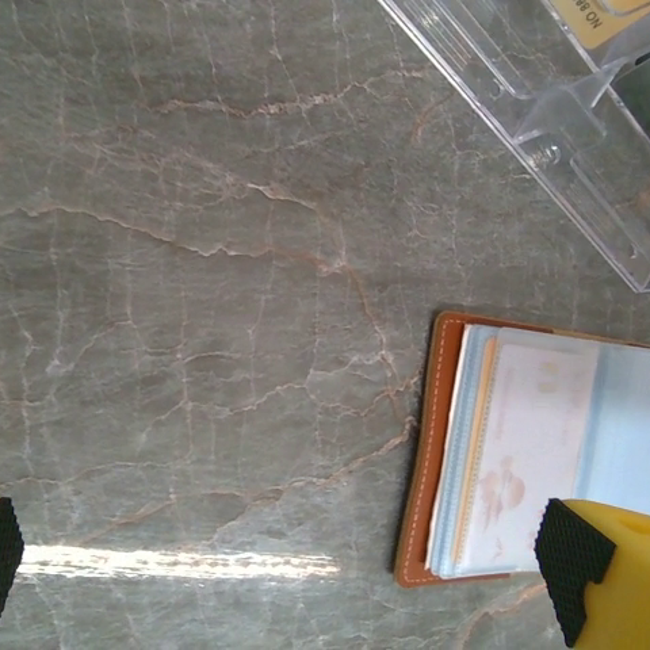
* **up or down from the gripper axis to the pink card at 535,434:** Down.
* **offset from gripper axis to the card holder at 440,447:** Right: 6 cm, then down: 5 cm.
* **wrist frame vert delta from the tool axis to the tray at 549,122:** Up: 5 cm.
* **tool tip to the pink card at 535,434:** 15 cm.
